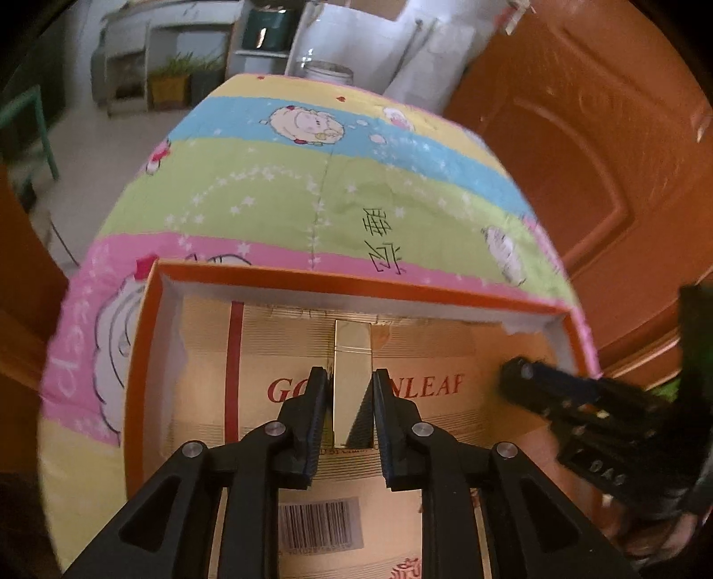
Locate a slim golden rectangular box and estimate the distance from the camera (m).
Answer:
(352, 356), 0.122 m

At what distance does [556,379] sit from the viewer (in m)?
0.129

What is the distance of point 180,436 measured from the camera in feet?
0.309

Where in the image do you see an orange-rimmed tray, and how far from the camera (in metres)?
(357, 282), 0.127 metres

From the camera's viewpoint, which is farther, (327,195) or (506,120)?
(506,120)

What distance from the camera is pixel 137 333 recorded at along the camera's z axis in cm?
8.2

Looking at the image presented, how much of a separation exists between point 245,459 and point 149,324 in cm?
7.1

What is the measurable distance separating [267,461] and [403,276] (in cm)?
14.3

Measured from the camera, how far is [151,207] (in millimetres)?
146

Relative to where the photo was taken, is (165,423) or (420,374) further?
(420,374)

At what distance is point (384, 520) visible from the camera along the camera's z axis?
0.101 metres

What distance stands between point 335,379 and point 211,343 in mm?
62

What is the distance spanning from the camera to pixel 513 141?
542 mm

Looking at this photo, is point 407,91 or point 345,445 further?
point 407,91

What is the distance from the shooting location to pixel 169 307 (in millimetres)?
108

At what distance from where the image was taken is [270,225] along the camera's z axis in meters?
0.168

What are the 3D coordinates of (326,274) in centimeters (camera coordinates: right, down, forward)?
(-1.1, -1.3, 12.1)

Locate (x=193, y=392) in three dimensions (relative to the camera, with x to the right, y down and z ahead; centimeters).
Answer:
(-7.2, 4.0, 10.6)

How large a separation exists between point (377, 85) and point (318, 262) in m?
1.924
